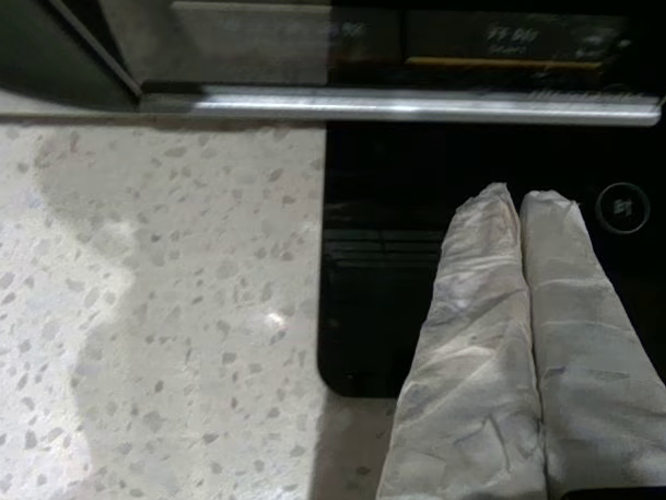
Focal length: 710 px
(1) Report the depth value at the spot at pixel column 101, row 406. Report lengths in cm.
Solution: 17.6 centimetres
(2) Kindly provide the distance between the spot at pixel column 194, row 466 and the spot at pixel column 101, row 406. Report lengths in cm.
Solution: 2.6 centimetres
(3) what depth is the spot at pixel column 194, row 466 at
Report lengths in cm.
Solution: 17.0 centimetres
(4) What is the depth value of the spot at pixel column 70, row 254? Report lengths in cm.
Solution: 18.5 centimetres
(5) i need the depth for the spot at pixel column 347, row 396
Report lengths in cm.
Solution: 16.3 centimetres
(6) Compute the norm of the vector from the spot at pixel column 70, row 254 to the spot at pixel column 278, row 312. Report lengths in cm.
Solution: 5.3 centimetres
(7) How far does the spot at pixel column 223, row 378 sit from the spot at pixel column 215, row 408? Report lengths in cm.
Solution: 0.7 centimetres
